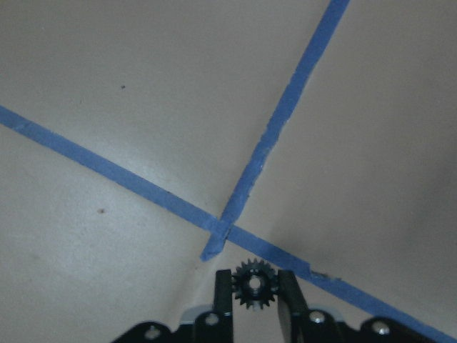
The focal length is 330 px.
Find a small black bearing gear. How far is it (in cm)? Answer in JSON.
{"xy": [254, 279], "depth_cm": 16.3}
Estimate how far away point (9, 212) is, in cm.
20.8
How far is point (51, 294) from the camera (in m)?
0.206
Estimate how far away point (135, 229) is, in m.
0.202
